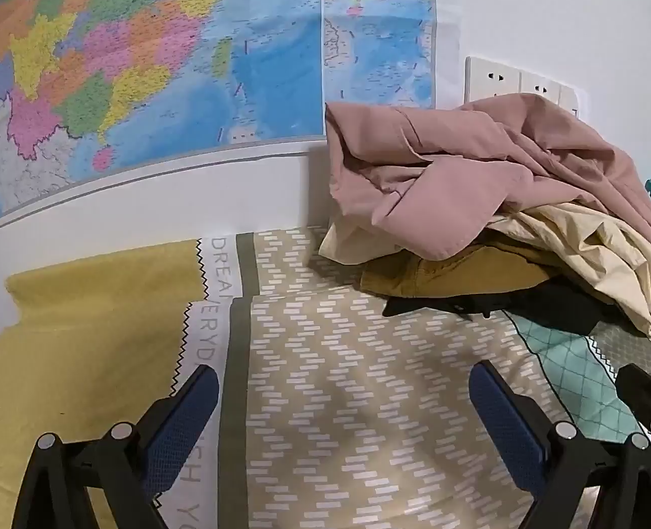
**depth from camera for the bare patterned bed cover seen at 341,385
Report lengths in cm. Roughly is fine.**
approximately 24 centimeters

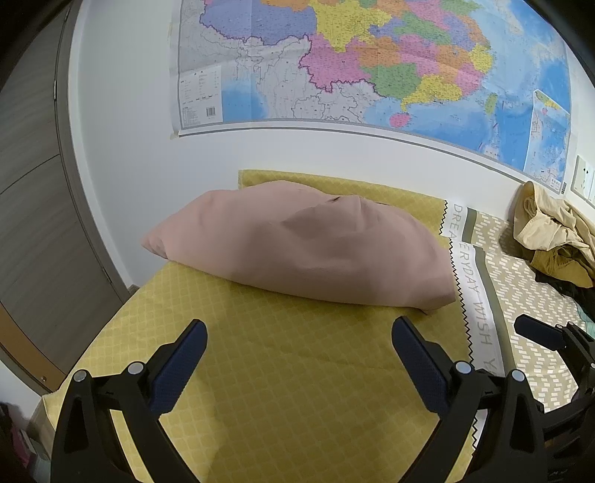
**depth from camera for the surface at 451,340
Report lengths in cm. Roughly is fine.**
approximately 20 centimeters

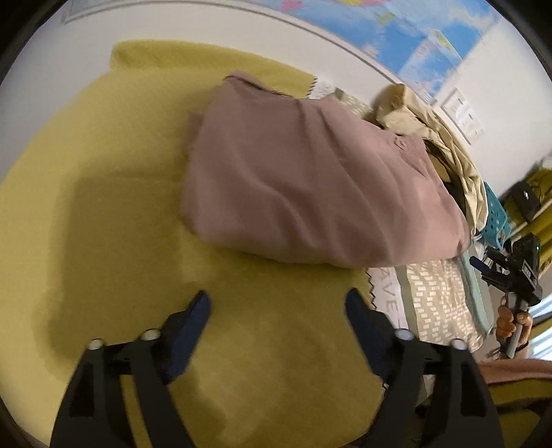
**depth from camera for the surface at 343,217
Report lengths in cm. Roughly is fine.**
approximately 15 centimeters

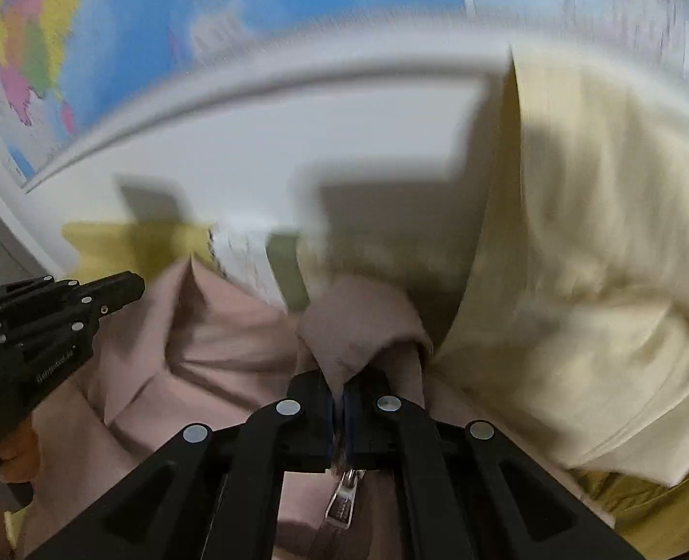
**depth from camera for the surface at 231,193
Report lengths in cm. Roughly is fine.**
approximately 18 centimeters

